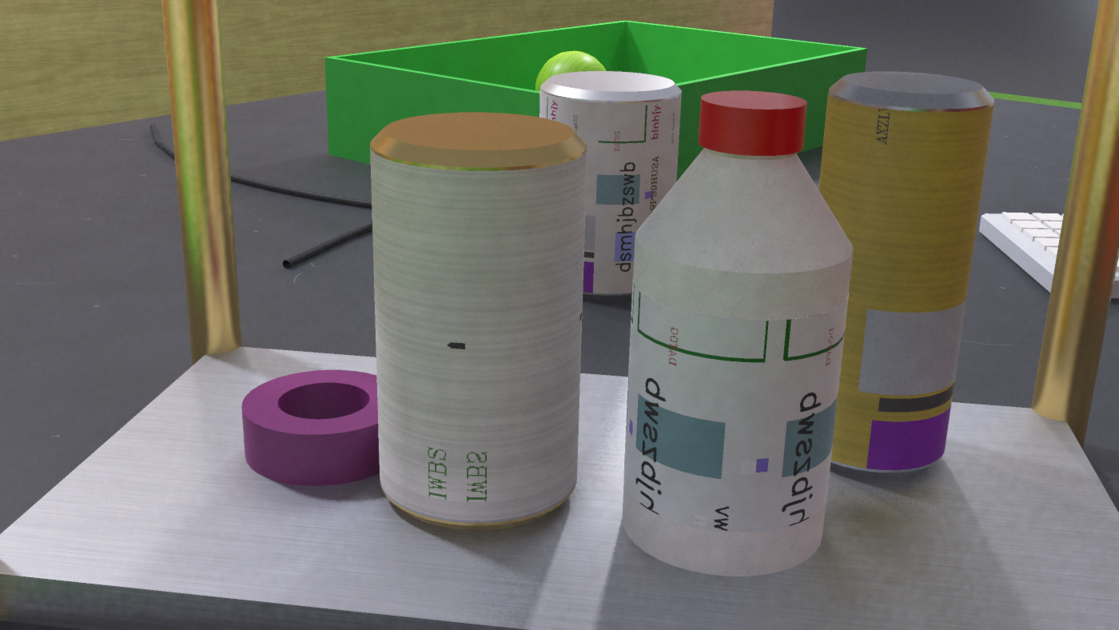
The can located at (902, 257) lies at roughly 40.0 cm from the camera.
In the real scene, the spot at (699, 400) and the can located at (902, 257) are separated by 9.6 cm, point to point.
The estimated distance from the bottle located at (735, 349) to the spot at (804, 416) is 3.1 cm.
